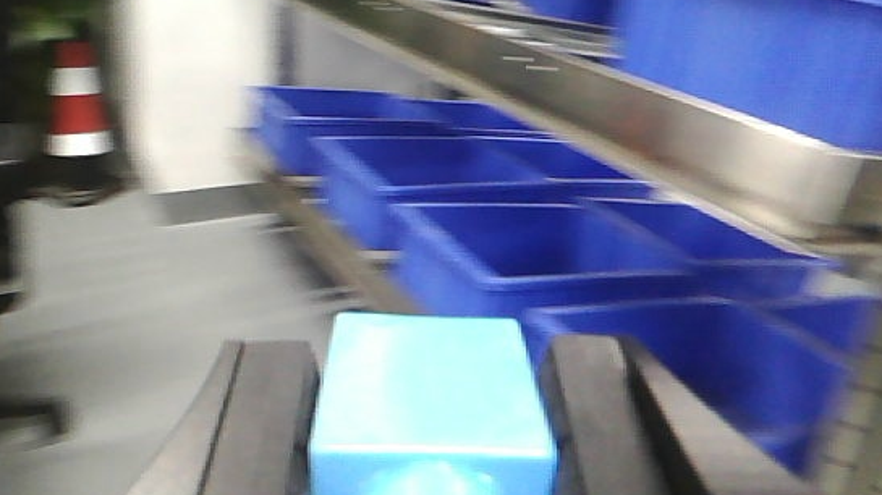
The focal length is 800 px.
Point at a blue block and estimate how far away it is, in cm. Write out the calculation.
Pixel: (499, 238)
Edge pixels: (398, 260), (682, 260)
Apparent span = 682 - 398 = 284 px
Physical span: about 57.5 cm
Distance from the camera = focal length * physical span / apparent span = 800 * 57.5 / 284 = 162.0 cm
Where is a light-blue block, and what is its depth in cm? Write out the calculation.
Pixel: (431, 437)
Edge pixels: (309, 453), (555, 453)
Apparent span = 555 - 309 = 246 px
Physical span: about 2.8 cm
Distance from the camera = focal length * physical span / apparent span = 800 * 2.8 / 246 = 9.1 cm
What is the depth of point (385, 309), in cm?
167.6
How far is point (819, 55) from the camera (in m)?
0.779
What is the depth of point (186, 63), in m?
2.526
